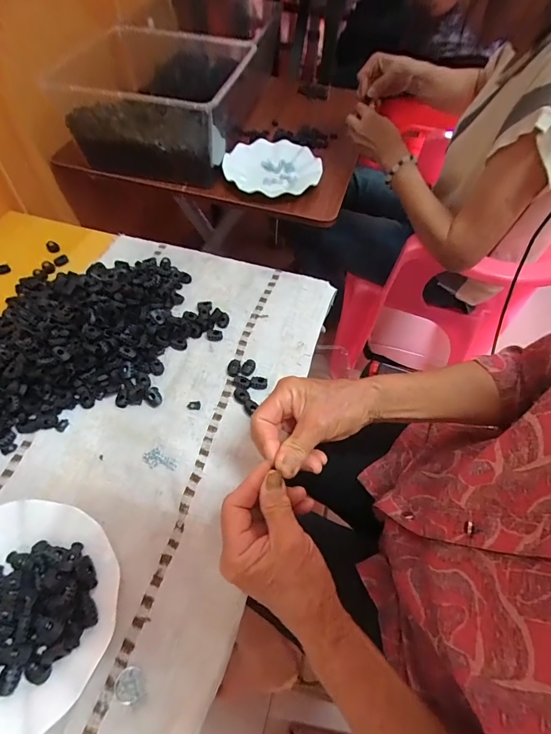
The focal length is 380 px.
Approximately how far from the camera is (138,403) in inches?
18.32

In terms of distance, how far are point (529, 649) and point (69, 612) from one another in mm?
345

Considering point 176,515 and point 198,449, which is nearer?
point 176,515

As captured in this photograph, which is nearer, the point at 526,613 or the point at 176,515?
the point at 526,613

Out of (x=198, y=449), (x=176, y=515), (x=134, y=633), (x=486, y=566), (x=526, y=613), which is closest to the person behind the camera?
(x=526, y=613)

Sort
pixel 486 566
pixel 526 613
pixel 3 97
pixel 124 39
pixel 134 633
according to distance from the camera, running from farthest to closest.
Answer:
pixel 124 39 → pixel 3 97 → pixel 134 633 → pixel 486 566 → pixel 526 613

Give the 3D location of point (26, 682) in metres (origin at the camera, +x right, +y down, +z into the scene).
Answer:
(-0.202, 0.256, 0.304)

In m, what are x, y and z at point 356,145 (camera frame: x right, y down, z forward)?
(0.150, -0.411, 0.694)

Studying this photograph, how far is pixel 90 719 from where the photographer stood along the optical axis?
0.30 meters

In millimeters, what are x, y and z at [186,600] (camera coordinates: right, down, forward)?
(-82, 215, 345)

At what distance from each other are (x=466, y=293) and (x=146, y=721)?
83.5cm

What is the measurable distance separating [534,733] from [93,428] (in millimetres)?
444

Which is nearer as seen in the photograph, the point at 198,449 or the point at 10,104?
the point at 198,449

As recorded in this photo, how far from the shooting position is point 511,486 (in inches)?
10.92

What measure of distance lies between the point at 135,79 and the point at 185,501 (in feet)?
3.04

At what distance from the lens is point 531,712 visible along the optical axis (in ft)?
0.68

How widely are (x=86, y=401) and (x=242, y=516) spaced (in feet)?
0.89

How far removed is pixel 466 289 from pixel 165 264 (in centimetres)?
60.7

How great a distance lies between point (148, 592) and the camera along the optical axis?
1.156 ft

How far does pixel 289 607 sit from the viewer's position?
0.879ft

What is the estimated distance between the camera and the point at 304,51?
1.52 metres

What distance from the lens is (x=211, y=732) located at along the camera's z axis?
660 millimetres

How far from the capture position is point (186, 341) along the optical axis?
516 millimetres
